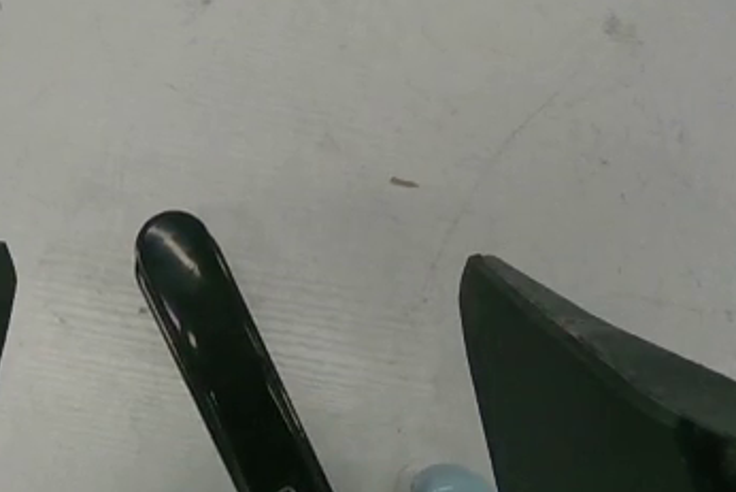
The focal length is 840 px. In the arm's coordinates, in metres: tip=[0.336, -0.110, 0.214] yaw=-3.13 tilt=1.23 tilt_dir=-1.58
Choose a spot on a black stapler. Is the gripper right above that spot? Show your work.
Black stapler: at (235, 401)
Where the gripper would land: (232, 369)
Error right in the picture ≈ 0.002 m
Error up in the picture ≈ -0.010 m
Picture right, in the arm's axes = (cos(yaw), sin(yaw)) = (cos(-3.13), sin(-3.13)) = (-1.000, -0.012)
Picture up, in the arm's axes = (-sin(yaw), cos(yaw)) = (0.012, -1.000)
Move = error right × picture right + error up × picture up = 0.002 × (-1.000, -0.012) + (-0.010) × (0.012, -1.000) = (-0.002, 0.010) m
New position = tip + move = (0.336, -0.110) + (-0.002, 0.010) = (0.334, -0.100) m
Distance to move = √((-0.002)² + 0.010²) = 0.010 m
Lined up (within 0.02 m)? 0.010 < 0.02, so yes
